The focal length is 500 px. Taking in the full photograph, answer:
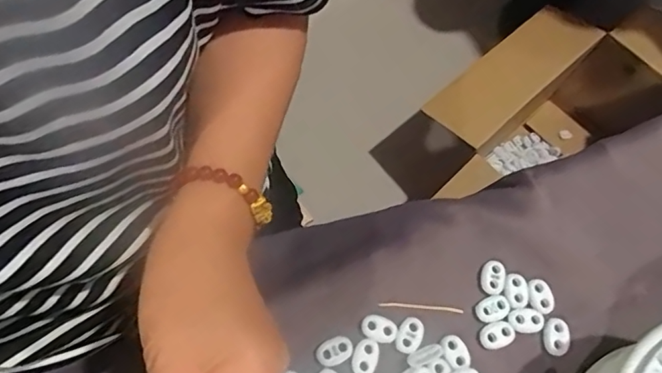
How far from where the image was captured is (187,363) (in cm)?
22.0

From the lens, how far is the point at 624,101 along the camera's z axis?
869 mm

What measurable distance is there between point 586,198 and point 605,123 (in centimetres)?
65.1

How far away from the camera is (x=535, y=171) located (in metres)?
0.364

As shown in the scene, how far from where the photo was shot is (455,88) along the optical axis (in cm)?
107.1

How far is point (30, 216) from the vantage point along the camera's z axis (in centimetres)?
26.2

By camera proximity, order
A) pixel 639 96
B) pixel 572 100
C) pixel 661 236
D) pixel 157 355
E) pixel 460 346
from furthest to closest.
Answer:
pixel 572 100
pixel 639 96
pixel 661 236
pixel 460 346
pixel 157 355

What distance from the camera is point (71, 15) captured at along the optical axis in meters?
0.200

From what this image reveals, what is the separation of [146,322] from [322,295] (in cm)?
12.7

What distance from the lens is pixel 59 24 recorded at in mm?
198

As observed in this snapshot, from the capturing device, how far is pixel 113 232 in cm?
30.1

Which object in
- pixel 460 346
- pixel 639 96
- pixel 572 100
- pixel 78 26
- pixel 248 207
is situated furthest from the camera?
pixel 572 100

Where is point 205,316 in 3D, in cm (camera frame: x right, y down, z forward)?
(-5.7, 5.9, 22.5)

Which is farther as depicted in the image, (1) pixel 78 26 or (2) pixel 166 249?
(2) pixel 166 249

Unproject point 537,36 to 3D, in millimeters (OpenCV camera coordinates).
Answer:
(376, -272, 911)

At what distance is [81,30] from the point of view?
206mm

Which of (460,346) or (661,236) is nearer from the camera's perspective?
(460,346)

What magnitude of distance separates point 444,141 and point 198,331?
772 mm

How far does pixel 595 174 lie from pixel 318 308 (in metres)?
0.223

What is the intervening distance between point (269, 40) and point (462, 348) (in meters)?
0.230

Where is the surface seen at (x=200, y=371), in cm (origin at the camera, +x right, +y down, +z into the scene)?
(-5.7, 8.1, 21.9)

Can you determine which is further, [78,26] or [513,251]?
[513,251]

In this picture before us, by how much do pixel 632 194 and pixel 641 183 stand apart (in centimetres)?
1.2
